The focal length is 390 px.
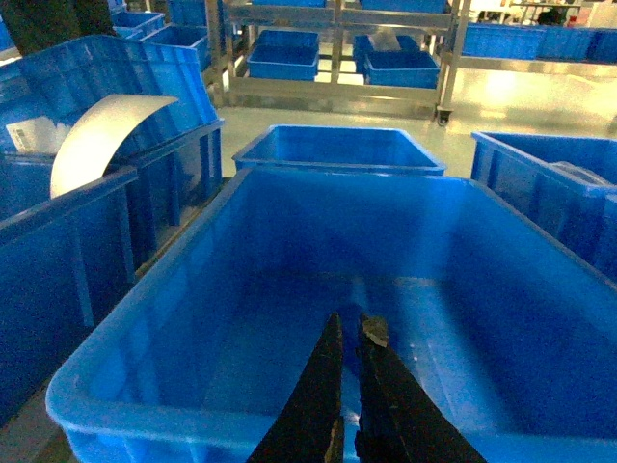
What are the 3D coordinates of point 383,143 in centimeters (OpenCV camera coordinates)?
(15.7, -23.9, 95.3)

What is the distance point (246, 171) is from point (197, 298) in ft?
0.814

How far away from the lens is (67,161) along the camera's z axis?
0.488 meters

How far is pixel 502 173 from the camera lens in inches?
31.01

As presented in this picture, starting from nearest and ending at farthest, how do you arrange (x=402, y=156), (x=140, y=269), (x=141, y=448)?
(x=141, y=448)
(x=140, y=269)
(x=402, y=156)

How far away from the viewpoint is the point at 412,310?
514mm

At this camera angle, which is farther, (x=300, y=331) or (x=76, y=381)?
(x=300, y=331)

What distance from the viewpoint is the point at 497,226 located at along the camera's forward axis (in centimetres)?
42.7

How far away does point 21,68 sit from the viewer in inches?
20.59

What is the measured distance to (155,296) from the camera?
0.778 ft

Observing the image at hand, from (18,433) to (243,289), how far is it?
256 millimetres

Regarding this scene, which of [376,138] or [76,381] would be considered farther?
[376,138]

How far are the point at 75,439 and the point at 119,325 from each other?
5.7 centimetres

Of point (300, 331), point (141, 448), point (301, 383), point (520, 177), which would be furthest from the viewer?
point (520, 177)

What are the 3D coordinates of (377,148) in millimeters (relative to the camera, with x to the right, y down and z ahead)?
(144, -229, 960)

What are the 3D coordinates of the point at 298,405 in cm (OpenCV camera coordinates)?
(-0.4, 2.9, 6.9)

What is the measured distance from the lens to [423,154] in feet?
2.194

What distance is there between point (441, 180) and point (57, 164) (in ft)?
1.647

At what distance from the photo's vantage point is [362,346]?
9.2 cm

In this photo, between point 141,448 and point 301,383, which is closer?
point 301,383

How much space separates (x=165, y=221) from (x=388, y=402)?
2.155 ft

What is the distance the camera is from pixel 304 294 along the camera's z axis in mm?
535

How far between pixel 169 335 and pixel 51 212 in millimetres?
198
